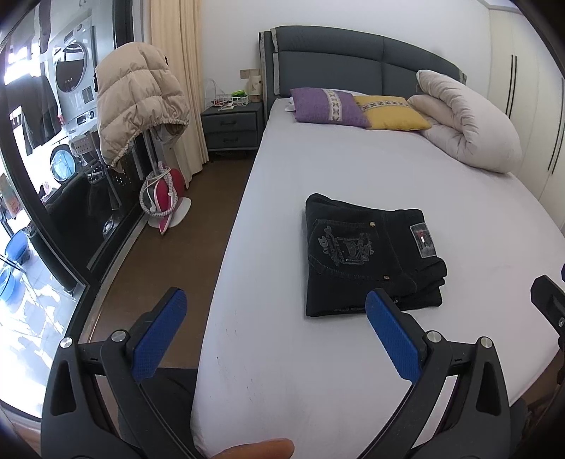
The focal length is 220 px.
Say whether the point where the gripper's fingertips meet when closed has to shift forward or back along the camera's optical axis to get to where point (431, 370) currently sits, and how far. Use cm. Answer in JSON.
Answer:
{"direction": "back", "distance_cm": 8.4}

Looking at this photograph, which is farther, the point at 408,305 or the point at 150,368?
the point at 408,305

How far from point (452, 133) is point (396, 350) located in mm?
1366

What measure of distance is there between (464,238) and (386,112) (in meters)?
0.987

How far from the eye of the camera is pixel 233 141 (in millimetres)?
1752

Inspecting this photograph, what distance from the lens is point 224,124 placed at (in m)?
1.635

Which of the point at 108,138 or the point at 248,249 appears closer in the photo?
the point at 248,249

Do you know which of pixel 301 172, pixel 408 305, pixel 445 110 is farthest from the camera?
pixel 445 110

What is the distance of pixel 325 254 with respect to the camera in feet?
1.124

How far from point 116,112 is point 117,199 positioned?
25.19 inches

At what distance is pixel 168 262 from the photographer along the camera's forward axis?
1142 millimetres

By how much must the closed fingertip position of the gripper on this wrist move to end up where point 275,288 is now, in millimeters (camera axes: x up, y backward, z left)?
(-61, -227, 5)

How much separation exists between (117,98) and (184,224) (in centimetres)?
90.6

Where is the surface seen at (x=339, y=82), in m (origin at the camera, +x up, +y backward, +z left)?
(1.314, -1.577, -0.539)

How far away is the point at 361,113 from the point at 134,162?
1.506 m

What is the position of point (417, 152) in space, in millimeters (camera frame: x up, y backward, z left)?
(366, -837, -649)

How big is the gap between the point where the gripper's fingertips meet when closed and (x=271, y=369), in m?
0.200

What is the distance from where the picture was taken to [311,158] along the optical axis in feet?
2.370

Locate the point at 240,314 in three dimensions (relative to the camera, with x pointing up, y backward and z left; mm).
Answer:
(-129, -322, 60)

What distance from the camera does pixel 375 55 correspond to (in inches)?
54.32

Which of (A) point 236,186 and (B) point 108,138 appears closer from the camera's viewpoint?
(B) point 108,138

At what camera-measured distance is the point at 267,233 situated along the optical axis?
0.453 metres

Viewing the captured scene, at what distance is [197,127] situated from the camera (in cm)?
156.8

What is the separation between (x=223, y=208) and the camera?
1472mm

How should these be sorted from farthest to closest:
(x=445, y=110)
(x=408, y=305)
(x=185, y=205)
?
1. (x=185, y=205)
2. (x=445, y=110)
3. (x=408, y=305)

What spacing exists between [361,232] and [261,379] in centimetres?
30.9

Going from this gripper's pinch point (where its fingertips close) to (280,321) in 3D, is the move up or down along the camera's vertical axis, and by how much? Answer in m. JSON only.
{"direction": "down", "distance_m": 0.102}
